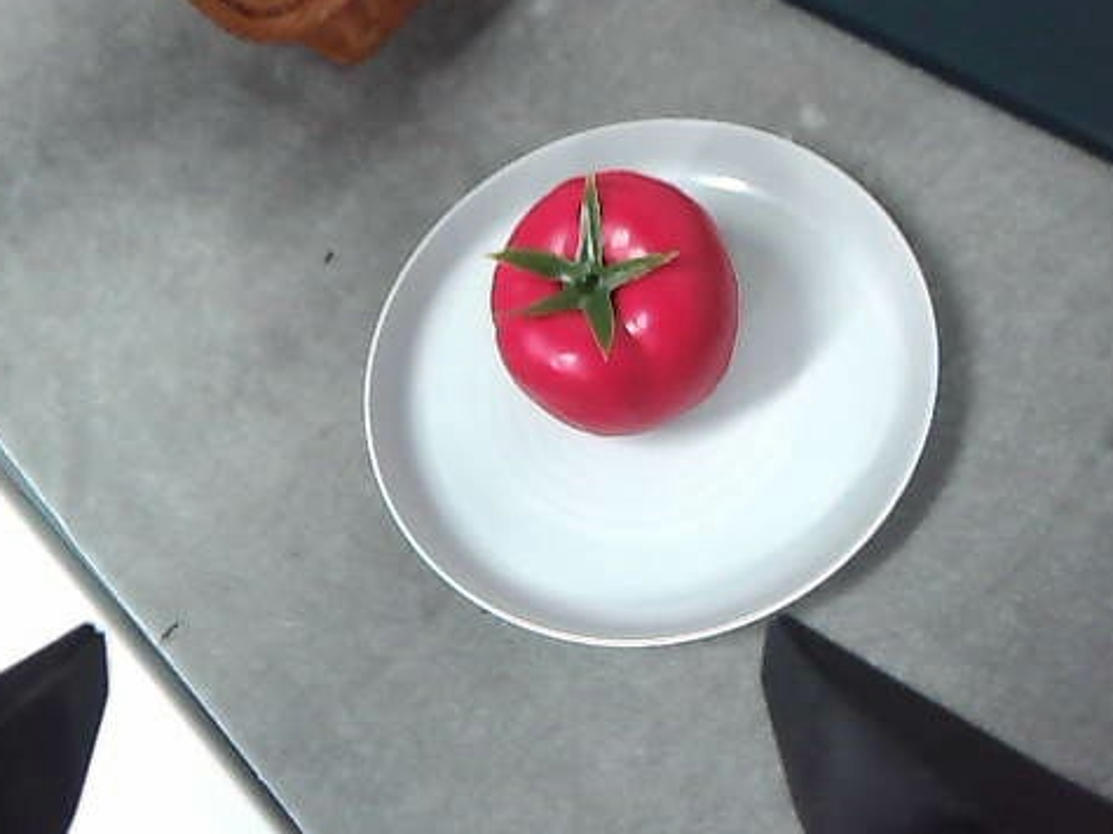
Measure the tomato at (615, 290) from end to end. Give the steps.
Real span: about 7.9 cm
Opposite edges: (615, 172), (615, 434)
Apparent span = 434 - 172 = 262 px
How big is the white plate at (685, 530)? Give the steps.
Real span: about 18.5 cm
Opposite edges: (366, 381), (936, 381)
Apparent span = 936 - 366 = 570 px
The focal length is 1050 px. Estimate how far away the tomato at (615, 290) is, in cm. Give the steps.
Distance = focal length * real span / apparent span = 1050 * 7.9 / 262 = 31.7 cm
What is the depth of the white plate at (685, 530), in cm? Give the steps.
Distance = focal length * real span / apparent span = 1050 * 18.5 / 570 = 34.1 cm
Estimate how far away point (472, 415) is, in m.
0.376
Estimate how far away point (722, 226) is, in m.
0.367
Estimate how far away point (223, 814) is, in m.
0.360
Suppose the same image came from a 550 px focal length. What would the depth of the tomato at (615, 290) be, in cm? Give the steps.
Distance = focal length * real span / apparent span = 550 * 7.9 / 262 = 16.6 cm
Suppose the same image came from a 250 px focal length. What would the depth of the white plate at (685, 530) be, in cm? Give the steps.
Distance = focal length * real span / apparent span = 250 * 18.5 / 570 = 8.1 cm
